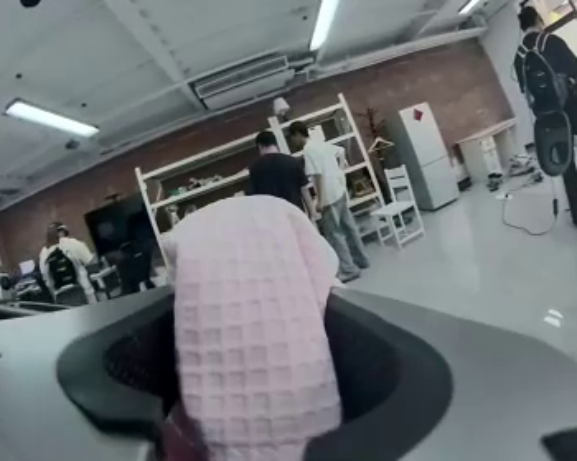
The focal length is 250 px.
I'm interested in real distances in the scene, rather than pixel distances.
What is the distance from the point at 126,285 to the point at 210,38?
3.108 metres

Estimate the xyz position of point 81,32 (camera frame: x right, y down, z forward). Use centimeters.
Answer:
(-178.9, -162.8, 123.3)

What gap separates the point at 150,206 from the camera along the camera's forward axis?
322.4 centimetres

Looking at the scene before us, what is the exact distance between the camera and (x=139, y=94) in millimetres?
2710

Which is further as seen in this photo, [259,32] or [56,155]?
[56,155]

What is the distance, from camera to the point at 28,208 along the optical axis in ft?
12.037

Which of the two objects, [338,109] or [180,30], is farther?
[338,109]

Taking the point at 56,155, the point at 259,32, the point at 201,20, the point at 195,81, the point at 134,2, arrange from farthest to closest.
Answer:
the point at 56,155 > the point at 195,81 > the point at 259,32 > the point at 201,20 > the point at 134,2

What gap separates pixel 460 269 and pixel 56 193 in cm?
638.4

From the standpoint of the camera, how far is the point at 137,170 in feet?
10.321

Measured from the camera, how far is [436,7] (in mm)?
2676

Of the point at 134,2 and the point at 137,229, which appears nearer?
the point at 134,2

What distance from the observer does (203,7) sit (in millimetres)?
1639

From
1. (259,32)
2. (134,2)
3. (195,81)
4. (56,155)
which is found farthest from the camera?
(56,155)

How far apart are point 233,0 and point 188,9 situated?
0.463 m

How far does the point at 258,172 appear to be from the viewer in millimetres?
2141

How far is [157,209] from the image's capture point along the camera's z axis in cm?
359.5

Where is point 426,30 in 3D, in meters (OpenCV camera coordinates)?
(2.819, -3.583, 3.503)

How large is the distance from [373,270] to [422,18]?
13.556ft

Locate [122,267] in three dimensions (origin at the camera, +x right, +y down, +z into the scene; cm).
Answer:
(-189.5, 52.1, 258.1)

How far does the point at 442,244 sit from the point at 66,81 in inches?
180.67

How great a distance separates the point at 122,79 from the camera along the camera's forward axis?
2.202m

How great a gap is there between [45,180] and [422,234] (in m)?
6.639
